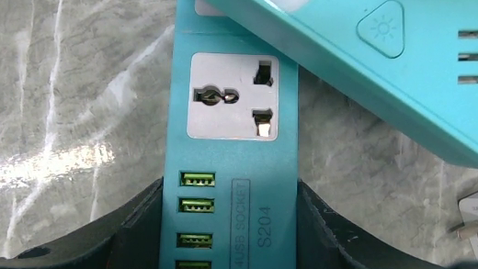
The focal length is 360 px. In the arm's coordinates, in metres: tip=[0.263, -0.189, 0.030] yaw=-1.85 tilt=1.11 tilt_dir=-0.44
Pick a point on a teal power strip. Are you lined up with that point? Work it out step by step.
Teal power strip: pixel (228, 235)
Going straight down, the gripper lands at: (232, 188)
Error right in the image ≈ -0.006 m
Error up in the image ≈ -0.017 m
Image right, in the arm's axes = (cos(yaw), sin(yaw)) = (cos(-1.85), sin(-1.85)) = (-0.276, -0.961)
Image up, in the arm's axes = (-sin(yaw), cos(yaw)) = (0.961, -0.276)
Move = error right * image right + error up * image up = -0.006 * (-0.276, -0.961) + (-0.017) * (0.961, -0.276) = (-0.015, 0.010) m
Target = tip + move = (0.263, -0.189) + (-0.015, 0.010) = (0.248, -0.179) m
Length of the move = sqrt((-0.015)^2 + 0.010^2) = 0.018 m
Lined up (within 0.02 m)? 0.018 < 0.02, so yes
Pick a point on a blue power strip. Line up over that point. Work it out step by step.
Blue power strip: pixel (445, 65)
Going straight down, the gripper lands at: (232, 188)
Error right in the image ≈ 0.040 m
Error up in the image ≈ 0.030 m
Image right, in the arm's axes = (cos(yaw), sin(yaw)) = (cos(-1.85), sin(-1.85)) = (-0.276, -0.961)
Image up, in the arm's axes = (-sin(yaw), cos(yaw)) = (0.961, -0.276)
Move = error right * image right + error up * image up = 0.040 * (-0.276, -0.961) + 0.030 * (0.961, -0.276) = (0.018, -0.047) m
Target = tip + move = (0.263, -0.189) + (0.018, -0.047) = (0.281, -0.236) m
Length of the move = sqrt(0.018^2 + (-0.047)^2) = 0.050 m
Lined up to begin with (within 0.02 m)? 0.050 >= 0.02, so no
